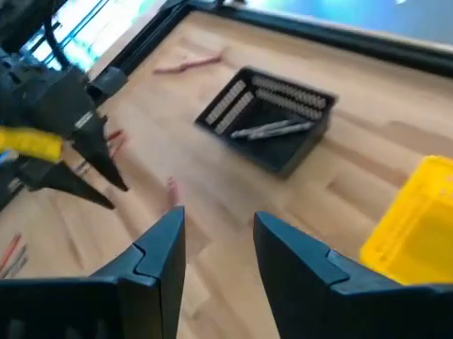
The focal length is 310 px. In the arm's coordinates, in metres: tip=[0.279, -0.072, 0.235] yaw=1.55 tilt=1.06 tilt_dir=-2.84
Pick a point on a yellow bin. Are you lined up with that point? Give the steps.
Yellow bin: pixel (438, 226)
Spot straight below the gripper: (341, 321)
Gap right in the image ≈ 0.104 m
Gap up in the image ≈ 0.070 m
Image right, in the arm's axes = (cos(yaw), sin(yaw)) = (cos(1.55), sin(1.55)) = (0.021, 1.000)
Image up, in the arm's axes = (-sin(yaw), cos(yaw)) = (-1.000, 0.021)
Move = gap right × image right + gap up × image up = 0.104 × (0.021, 1.000) + 0.070 × (-1.000, 0.021) = (-0.068, 0.105) m
Goal = tip + move = (0.279, -0.072) + (-0.068, 0.105) = (0.211, 0.033) m
Length of the move = √((-0.068)² + 0.105²) = 0.125 m
Lined up (within 0.02 m)? 0.125 ≥ 0.02, so no
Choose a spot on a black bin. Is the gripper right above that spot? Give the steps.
Black bin: pixel (268, 117)
Spot straight below the gripper: (341, 321)
Gap right in the image ≈ -0.030 m
Gap up in the image ≈ 0.265 m
Image right, in the arm's axes = (cos(yaw), sin(yaw)) = (cos(1.55), sin(1.55)) = (0.021, 1.000)
Image up, in the arm's axes = (-sin(yaw), cos(yaw)) = (-1.000, 0.021)
Move = gap right × image right + gap up × image up = -0.030 × (0.021, 1.000) + 0.265 × (-1.000, 0.021) = (-0.266, -0.024) m
Goal = tip + move = (0.279, -0.072) + (-0.266, -0.024) = (0.013, -0.096) m
Length of the move = √((-0.266)² + (-0.024)²) = 0.267 m
Lined up (within 0.02 m)? 0.267 ≥ 0.02, so no
